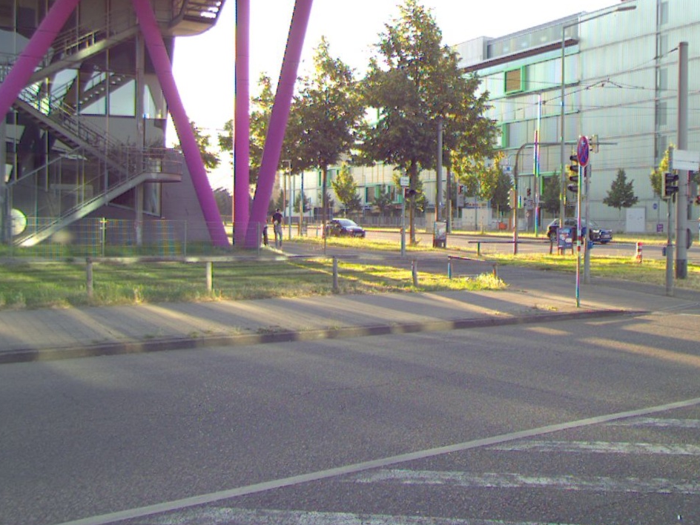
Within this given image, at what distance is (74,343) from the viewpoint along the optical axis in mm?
8910

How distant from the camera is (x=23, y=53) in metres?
28.2

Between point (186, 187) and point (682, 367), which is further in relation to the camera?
point (186, 187)

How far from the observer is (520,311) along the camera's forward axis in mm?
12679

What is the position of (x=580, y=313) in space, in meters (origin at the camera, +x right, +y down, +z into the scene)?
(4.20, 0.88, 13.24)

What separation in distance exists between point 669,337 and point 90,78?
35.5 m

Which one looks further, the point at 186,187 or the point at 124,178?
the point at 186,187

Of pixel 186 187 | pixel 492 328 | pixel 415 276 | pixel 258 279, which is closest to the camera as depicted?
pixel 492 328

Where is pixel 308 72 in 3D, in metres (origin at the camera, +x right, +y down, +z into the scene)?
(-2.81, -12.44, 49.20)

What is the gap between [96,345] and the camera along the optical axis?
9046mm

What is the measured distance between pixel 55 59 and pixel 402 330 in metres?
24.2

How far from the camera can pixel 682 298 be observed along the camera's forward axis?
15.8 meters

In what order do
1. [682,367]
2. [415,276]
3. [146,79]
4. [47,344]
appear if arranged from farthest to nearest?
[146,79]
[415,276]
[47,344]
[682,367]

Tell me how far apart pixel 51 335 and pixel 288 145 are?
1618 inches

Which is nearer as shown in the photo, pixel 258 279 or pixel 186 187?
pixel 258 279

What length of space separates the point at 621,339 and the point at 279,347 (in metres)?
4.56

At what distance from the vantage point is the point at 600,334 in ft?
34.1

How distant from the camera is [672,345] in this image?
30.8 feet

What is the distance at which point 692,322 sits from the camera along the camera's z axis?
11679 mm

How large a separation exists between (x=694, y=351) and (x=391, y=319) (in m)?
4.31

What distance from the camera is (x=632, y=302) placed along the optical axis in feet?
49.6

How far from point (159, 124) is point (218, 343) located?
1126 inches

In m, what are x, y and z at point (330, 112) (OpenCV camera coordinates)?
(-1.31, -9.70, 48.76)
